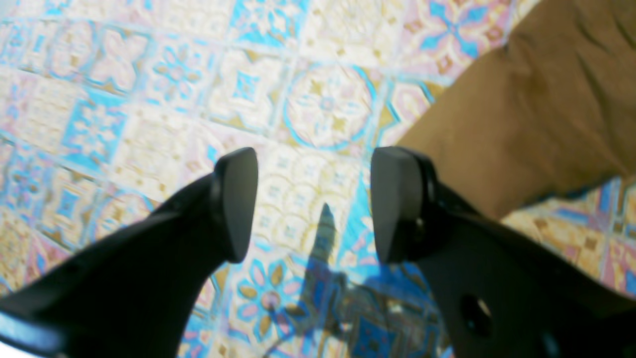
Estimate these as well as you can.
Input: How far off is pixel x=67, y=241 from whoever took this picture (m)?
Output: 0.303 m
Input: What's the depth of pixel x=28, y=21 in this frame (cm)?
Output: 39.2 cm
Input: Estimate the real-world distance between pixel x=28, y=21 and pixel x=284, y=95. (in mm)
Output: 452 mm
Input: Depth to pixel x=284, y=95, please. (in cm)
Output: 26.3 cm
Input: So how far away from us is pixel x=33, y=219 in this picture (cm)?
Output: 32.2 cm
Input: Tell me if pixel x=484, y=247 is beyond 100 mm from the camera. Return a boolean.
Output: False
